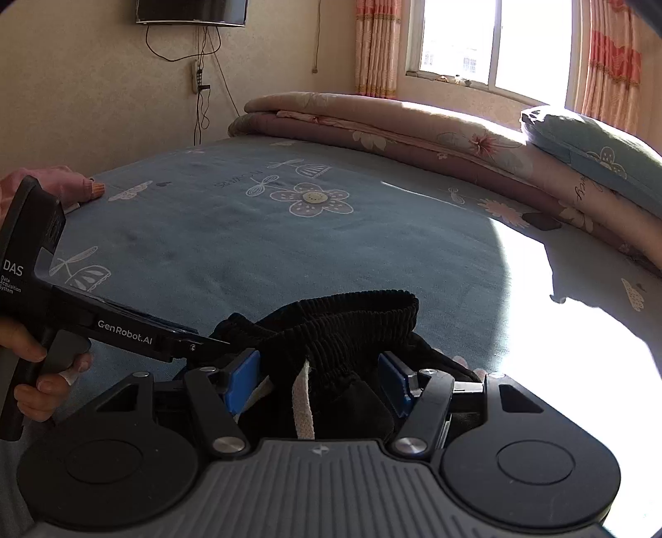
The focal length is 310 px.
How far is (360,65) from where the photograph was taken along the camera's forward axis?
6.775 ft

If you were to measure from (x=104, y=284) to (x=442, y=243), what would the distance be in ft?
1.716

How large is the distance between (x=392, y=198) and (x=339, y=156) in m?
0.362

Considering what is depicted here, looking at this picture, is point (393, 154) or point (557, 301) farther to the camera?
point (393, 154)

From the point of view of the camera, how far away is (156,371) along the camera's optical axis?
25.9 centimetres

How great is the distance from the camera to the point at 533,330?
32.7 cm

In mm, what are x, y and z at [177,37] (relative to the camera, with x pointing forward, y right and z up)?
(1130, -778, 1341)

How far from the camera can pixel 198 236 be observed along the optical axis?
0.463 meters

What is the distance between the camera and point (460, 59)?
1798mm

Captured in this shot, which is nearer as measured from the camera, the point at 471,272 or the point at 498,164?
the point at 471,272

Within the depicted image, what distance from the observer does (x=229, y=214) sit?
0.526 metres

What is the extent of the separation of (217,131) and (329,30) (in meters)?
1.385

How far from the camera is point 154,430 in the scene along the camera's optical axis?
2.25 inches

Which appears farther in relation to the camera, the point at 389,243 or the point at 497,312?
the point at 389,243

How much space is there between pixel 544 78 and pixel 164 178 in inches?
101.03

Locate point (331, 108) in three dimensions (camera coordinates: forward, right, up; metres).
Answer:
(0.990, 0.035, 0.640)

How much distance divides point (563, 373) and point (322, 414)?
308 millimetres

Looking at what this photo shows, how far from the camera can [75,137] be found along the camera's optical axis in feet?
3.205

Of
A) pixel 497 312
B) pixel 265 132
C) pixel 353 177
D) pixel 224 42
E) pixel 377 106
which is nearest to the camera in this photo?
pixel 497 312

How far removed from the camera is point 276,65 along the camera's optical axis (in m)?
1.775

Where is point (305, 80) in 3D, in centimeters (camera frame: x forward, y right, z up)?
(207.2, -12.6, 162.7)

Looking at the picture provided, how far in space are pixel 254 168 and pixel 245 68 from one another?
4.645ft

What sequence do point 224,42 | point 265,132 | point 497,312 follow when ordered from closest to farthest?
point 497,312
point 265,132
point 224,42
